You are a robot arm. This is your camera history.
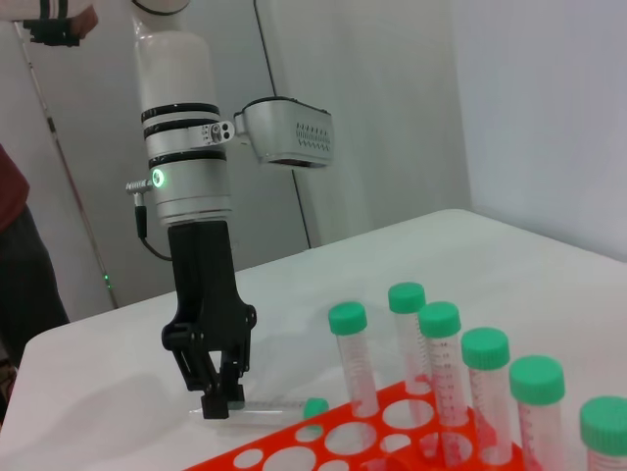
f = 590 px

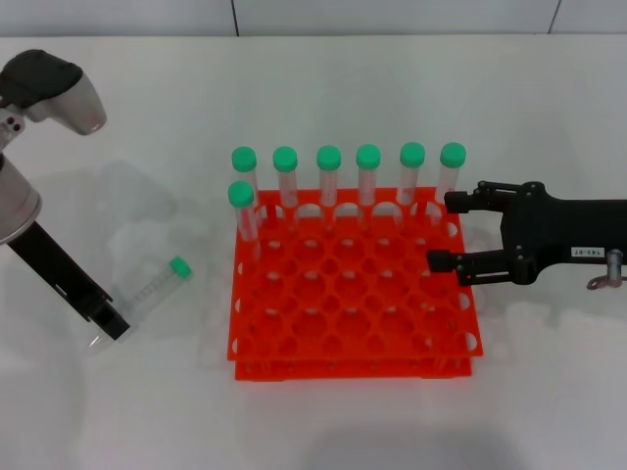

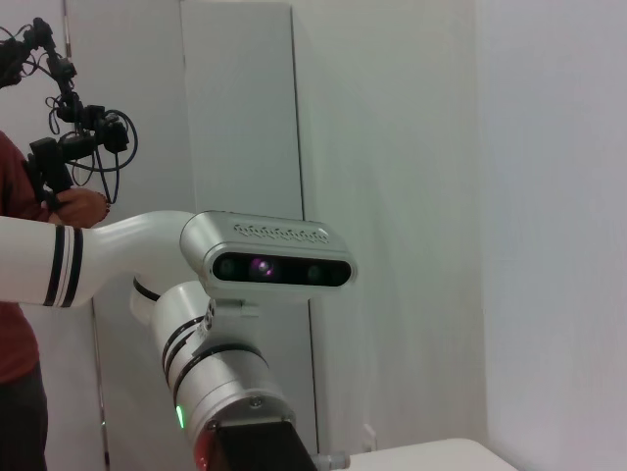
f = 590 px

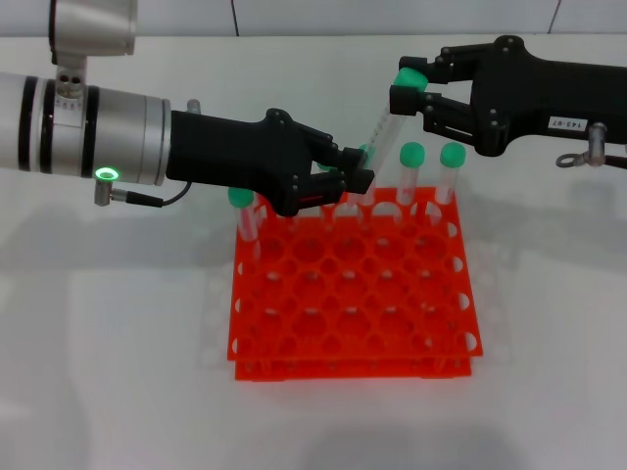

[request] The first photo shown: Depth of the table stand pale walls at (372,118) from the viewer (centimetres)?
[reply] Roughly 141.6 centimetres.
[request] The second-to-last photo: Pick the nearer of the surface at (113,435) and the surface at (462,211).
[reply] The surface at (462,211).
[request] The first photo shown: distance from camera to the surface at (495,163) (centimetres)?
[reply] Close to 78.0 centimetres.
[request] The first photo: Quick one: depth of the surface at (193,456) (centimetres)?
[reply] About 43.4 centimetres.
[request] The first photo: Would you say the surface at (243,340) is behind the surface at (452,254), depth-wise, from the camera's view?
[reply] no
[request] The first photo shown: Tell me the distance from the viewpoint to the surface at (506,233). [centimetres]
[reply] Around 74.9 centimetres.
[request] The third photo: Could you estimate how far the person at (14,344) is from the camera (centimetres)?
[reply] Looks like 117.1 centimetres.
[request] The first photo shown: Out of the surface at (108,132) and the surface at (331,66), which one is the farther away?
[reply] The surface at (108,132), I'd say.
